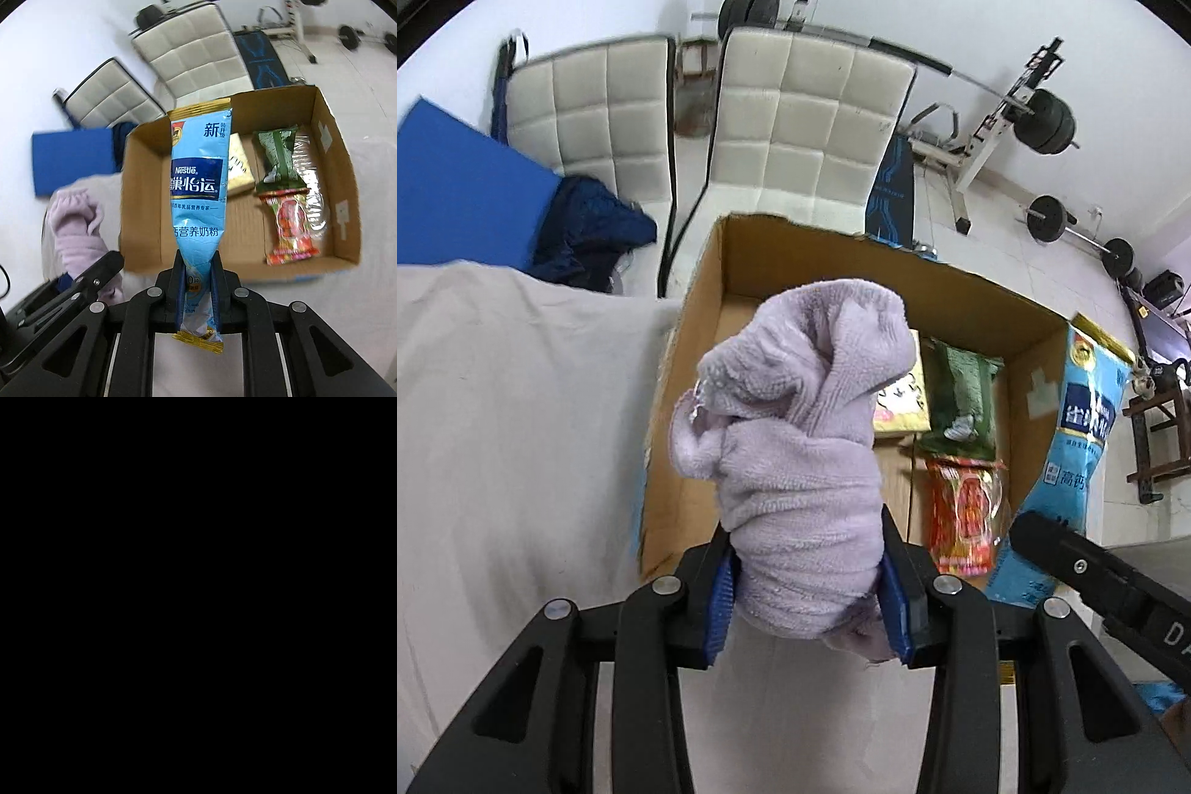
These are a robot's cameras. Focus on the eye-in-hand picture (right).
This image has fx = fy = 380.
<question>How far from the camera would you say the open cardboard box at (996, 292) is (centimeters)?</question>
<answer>28.1 cm</answer>
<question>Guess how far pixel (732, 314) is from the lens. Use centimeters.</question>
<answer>33.6 cm</answer>
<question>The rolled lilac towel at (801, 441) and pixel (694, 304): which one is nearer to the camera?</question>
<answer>The rolled lilac towel at (801, 441)</answer>
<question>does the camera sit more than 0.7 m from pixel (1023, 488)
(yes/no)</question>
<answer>No</answer>
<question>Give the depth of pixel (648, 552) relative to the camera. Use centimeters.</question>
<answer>18.1 cm</answer>
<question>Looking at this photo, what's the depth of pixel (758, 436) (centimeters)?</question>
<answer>8.6 cm</answer>
